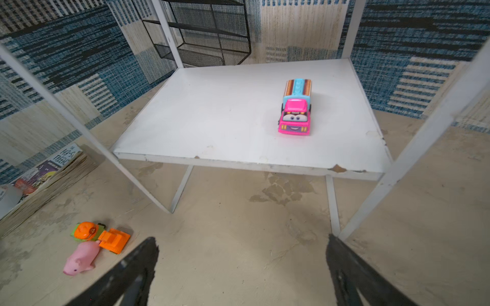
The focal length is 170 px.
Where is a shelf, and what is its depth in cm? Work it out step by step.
Position in the image: (225, 113)
Edge pixels: (147, 104), (377, 121)
Size in the image = sqrt((377 - 147)**2 + (121 - 104)**2) = 231 px
Real size ~ 29.1 cm
Distance = focal length * real size / size in the image = 170 * 29.1 / 231 = 21.4 cm
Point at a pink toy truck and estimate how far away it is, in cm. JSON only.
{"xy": [295, 110], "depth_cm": 15.9}
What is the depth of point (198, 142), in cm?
18.9
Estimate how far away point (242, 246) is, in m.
0.27
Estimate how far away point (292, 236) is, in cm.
26.8
